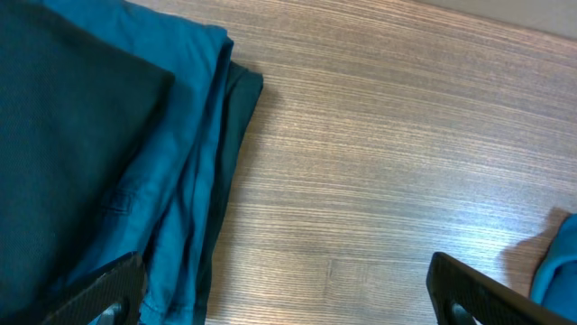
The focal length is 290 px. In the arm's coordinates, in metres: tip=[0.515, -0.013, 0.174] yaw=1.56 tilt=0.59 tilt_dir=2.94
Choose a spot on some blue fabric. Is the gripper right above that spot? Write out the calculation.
Blue fabric: pixel (554, 290)
Where the gripper would land: (263, 222)
Offset right in the image ≈ 0.297 m
Offset up in the image ≈ -0.070 m
Image right, in the arm's axes = (cos(yaw), sin(yaw)) = (cos(1.56), sin(1.56)) = (0.011, 1.000)
Image up, in the arm's axes = (-sin(yaw), cos(yaw)) = (-1.000, 0.011)
Move = offset right * image right + offset up * image up = 0.297 * (0.011, 1.000) + (-0.070) * (-1.000, 0.011) = (0.073, 0.296) m
Goal = tip + move = (0.515, -0.013) + (0.073, 0.296) = (0.588, 0.283) m
Length of the move = sqrt(0.073^2 + 0.296^2) = 0.305 m
Lined up (within 0.02 m)? 0.305 >= 0.02, so no
